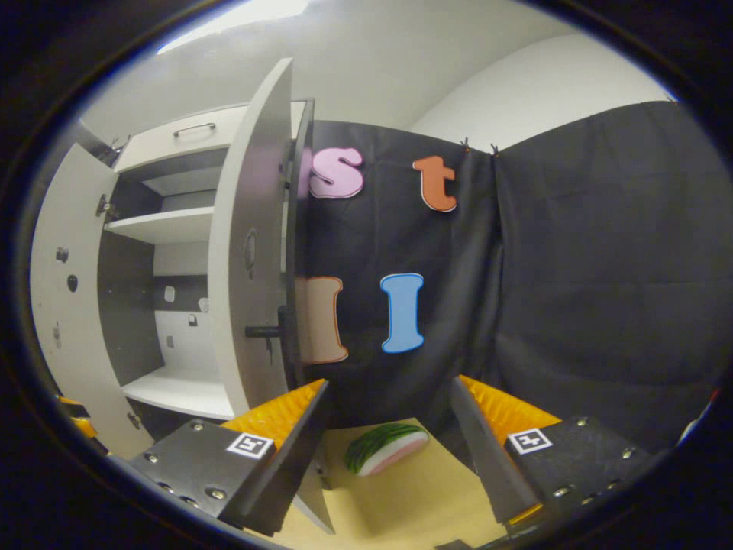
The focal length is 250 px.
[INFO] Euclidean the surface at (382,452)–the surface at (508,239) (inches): 40.8
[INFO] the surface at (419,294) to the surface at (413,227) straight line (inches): 11.1
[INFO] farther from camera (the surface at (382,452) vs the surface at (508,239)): surface at (508,239)
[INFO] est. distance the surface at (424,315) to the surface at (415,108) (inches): 90.7
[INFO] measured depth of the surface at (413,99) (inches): 68.1
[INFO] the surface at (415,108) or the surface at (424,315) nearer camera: surface at (424,315)
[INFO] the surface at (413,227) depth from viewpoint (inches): 34.3
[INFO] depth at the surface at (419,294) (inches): 34.3
